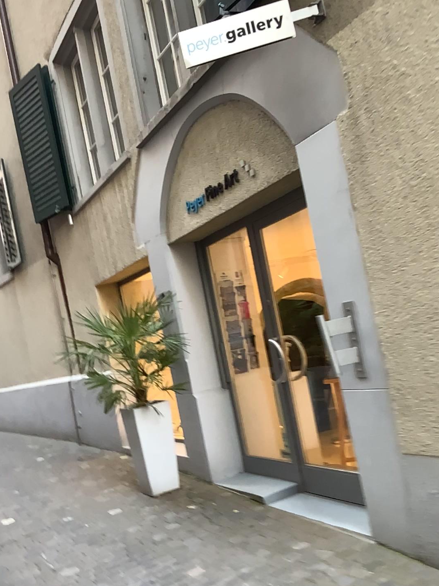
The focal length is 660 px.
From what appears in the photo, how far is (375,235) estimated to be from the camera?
10.3 feet

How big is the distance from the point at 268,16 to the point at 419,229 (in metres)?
1.27

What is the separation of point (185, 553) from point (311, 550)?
765mm

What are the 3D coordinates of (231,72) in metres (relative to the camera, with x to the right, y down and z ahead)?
(0.07, -1.36, 4.16)

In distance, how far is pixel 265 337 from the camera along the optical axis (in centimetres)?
469

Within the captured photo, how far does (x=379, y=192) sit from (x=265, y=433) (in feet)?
7.93

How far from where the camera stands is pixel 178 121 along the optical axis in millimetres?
4885

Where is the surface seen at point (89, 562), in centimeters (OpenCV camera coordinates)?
(-78, 161, 388)

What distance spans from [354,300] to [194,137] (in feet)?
6.91

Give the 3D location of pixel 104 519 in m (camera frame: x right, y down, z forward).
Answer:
(-0.82, 1.63, 4.70)

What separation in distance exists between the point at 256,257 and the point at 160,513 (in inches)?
76.6

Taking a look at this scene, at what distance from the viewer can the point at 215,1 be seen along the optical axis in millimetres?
3749

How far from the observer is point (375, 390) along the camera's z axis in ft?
10.9

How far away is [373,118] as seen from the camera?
10.0ft

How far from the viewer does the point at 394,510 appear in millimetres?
3269

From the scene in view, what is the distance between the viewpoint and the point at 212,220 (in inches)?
180

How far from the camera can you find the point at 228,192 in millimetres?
4401
